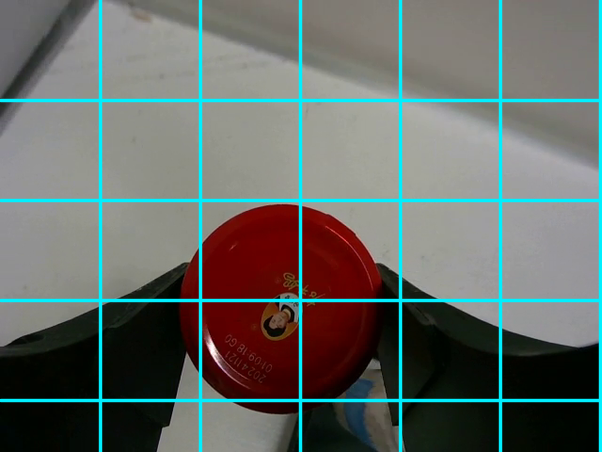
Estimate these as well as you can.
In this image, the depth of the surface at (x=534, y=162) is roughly four hundred sixty-nine millimetres.
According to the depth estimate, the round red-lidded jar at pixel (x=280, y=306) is one hundred fifteen millimetres from the camera.
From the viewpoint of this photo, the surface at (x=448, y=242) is four hundred ten millimetres away.
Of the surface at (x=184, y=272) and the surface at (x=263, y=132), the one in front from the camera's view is the surface at (x=184, y=272).
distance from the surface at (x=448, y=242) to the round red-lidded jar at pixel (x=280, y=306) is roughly three hundred forty-five millimetres
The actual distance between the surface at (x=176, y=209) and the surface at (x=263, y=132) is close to one hundred thirty-four millimetres.
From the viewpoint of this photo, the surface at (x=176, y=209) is three hundred seventy-seven millimetres away.
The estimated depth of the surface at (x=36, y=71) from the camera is four hundred nine millimetres.
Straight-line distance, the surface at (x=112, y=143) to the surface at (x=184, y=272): three hundred twenty-three millimetres.
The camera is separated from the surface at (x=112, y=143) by three hundred ninety-one millimetres.
